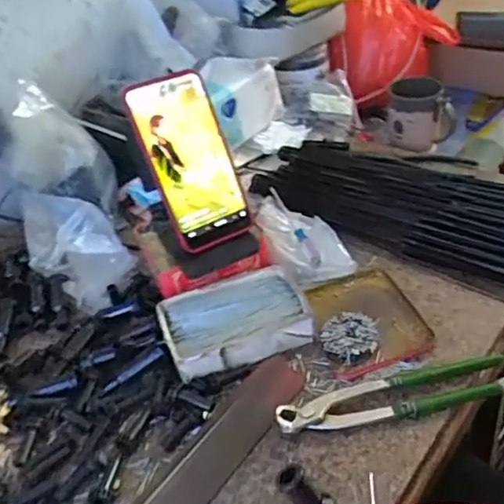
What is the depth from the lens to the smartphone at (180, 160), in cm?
54.8
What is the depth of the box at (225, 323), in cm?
53.2
